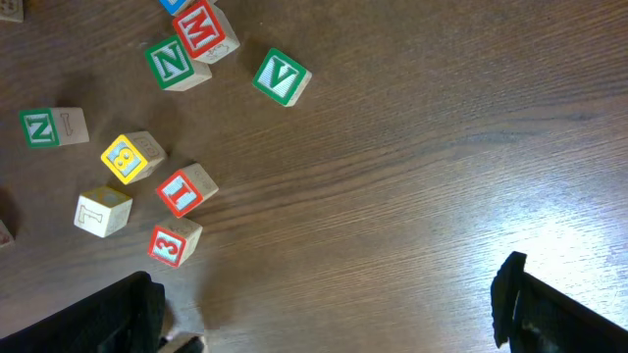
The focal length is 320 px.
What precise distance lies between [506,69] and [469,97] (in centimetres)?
3.2

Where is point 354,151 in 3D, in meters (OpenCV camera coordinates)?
(0.035, -0.020, 0.259)

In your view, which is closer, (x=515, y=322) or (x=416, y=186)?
(x=515, y=322)

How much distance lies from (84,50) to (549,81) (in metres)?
0.371

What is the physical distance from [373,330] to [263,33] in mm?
277

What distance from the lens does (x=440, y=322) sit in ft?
0.932

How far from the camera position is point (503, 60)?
0.759 feet

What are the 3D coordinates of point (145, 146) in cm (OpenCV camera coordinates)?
(-13.7, -2.4, 26.2)

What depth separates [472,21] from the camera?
0.750ft

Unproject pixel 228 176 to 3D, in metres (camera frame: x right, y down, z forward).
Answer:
(-0.072, 0.000, 0.278)

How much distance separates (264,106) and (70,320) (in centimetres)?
21.7

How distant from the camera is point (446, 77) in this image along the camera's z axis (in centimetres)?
23.9

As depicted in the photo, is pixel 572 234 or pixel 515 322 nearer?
pixel 515 322

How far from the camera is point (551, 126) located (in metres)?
0.237

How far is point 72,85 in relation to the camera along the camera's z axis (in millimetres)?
278

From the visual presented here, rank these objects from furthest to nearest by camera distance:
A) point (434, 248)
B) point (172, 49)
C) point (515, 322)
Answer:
1. point (434, 248)
2. point (172, 49)
3. point (515, 322)

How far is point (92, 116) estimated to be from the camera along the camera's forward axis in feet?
0.923

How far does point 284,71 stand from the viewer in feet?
0.730

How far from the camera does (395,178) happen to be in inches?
10.24

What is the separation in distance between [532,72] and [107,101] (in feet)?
1.128

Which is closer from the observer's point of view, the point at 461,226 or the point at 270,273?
the point at 461,226

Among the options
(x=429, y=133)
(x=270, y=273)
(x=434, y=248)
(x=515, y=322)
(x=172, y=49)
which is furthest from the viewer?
(x=270, y=273)

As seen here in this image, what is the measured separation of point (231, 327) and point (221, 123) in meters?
0.200
